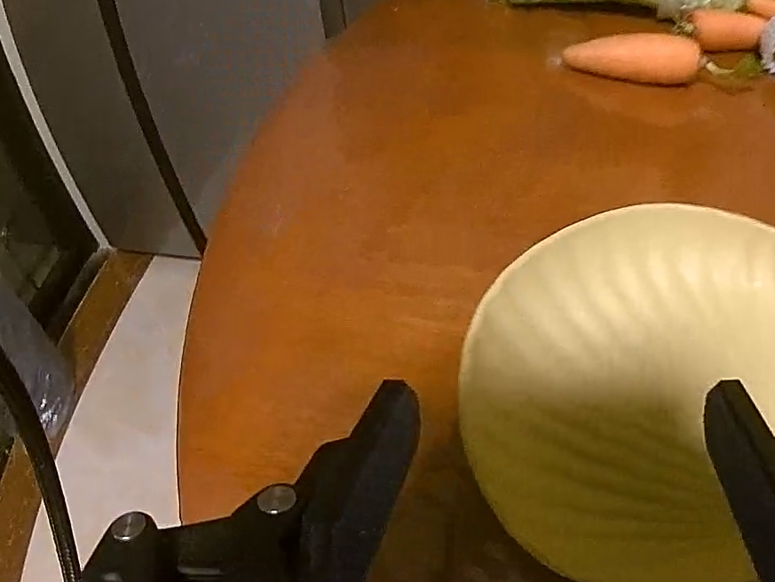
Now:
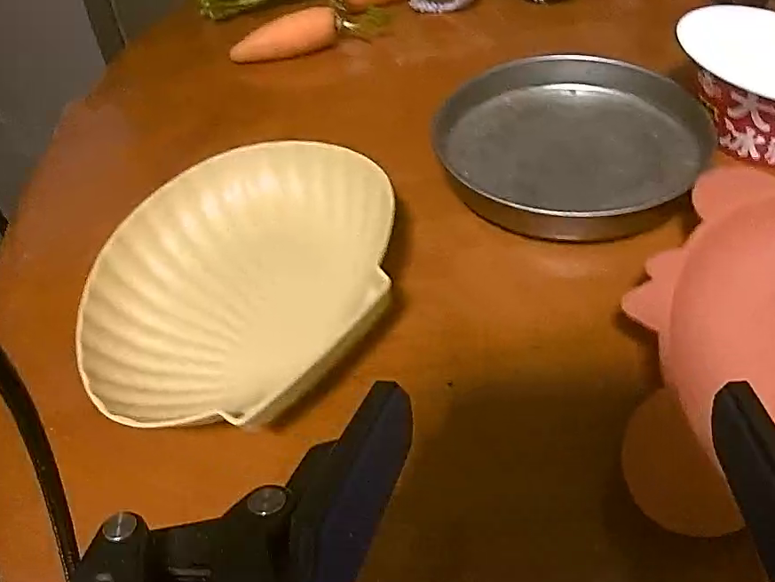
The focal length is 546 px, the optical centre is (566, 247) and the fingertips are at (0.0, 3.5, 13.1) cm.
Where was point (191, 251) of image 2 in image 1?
[629, 322]
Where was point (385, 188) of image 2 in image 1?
out of view
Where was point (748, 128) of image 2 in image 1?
out of view
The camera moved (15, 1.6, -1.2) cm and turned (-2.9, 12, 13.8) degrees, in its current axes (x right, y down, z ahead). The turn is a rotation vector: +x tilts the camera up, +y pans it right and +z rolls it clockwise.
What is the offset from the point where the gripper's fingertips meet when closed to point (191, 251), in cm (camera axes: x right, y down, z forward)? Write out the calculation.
Same point in image 1: (629, 322)
Lens distortion: too large to triangulate
Depth: about 20.5 cm
Right of the camera: about -17.0 cm
Down from the camera: about 0.1 cm
Offset = (right, down, depth) - fingertips = (-17.0, 0.1, 20.5) - (0.0, 3.5, 13.1) = (-17.0, -3.4, 7.4) cm
Between the fingers? no
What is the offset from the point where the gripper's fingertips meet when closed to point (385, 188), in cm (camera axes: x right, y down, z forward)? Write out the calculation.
Same point in image 1: out of view, so can't triangulate
Depth: about 21.1 cm
Right of the camera: about -7.3 cm
Down from the camera: about -2.4 cm
Offset = (right, down, depth) - fingertips = (-7.3, -2.4, 21.1) - (0.0, 3.5, 13.1) = (-7.3, -5.9, 8.0) cm
Between the fingers? no
